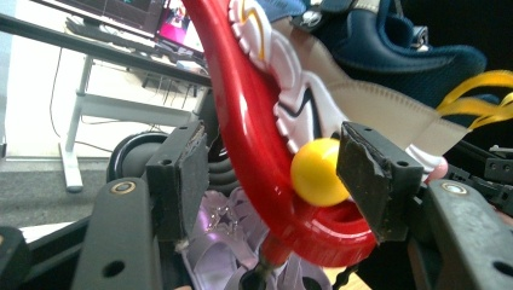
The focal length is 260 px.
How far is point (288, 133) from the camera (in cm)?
16.6
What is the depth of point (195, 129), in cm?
10.2
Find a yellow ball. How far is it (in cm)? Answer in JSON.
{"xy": [317, 173], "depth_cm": 11.7}
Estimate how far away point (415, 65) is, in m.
0.129
